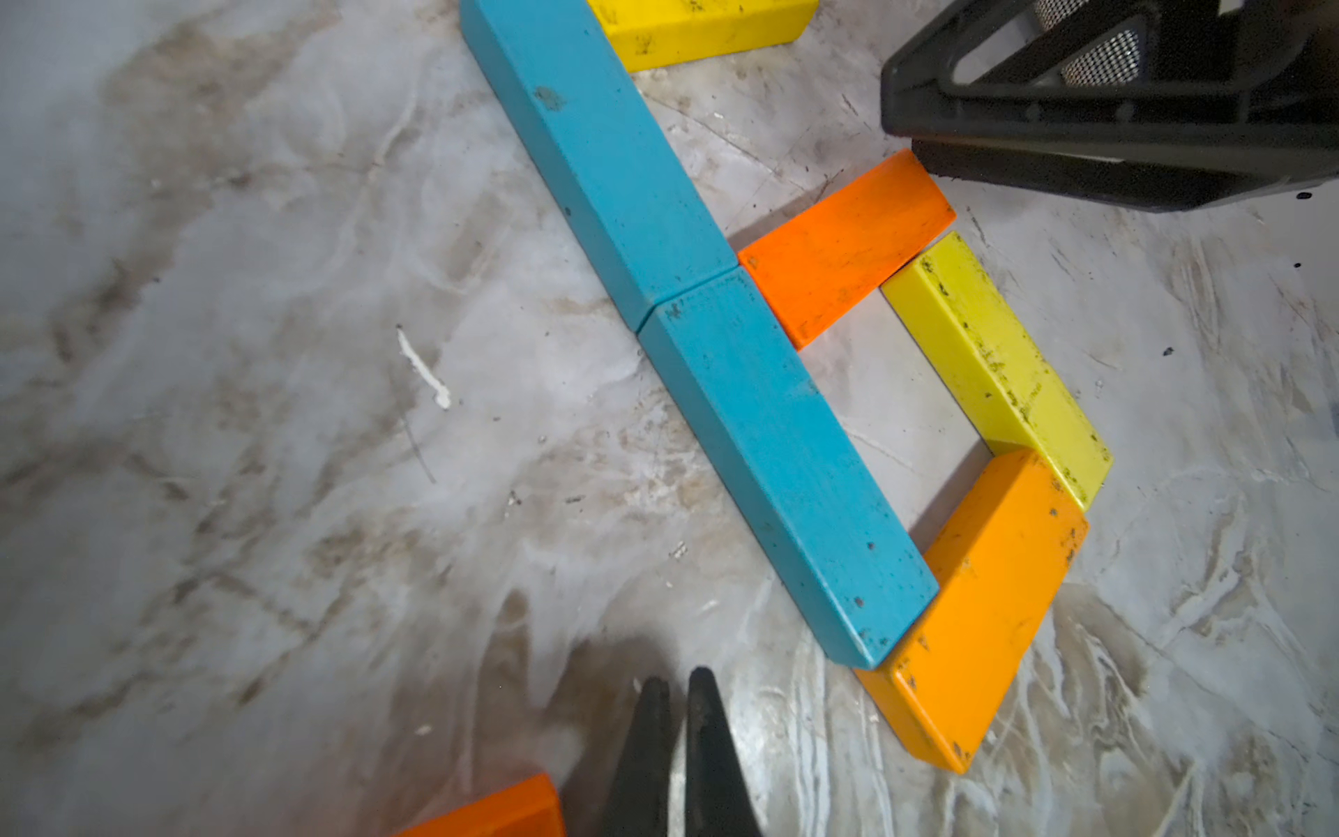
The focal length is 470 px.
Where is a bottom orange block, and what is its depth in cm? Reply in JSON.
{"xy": [523, 812], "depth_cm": 7.7}
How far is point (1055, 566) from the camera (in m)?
0.129
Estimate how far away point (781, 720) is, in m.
0.105
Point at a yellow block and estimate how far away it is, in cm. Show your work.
Location: (1011, 393)
Edges: (917, 259), (1090, 506)
Apparent span = √((1090 - 917)² + (506 - 259)²) = 302 px
True span ≈ 8.7 cm
Depth = focal length · true span / apparent span = 470 · 8.7 / 302 = 13.5 cm
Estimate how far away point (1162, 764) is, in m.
0.146
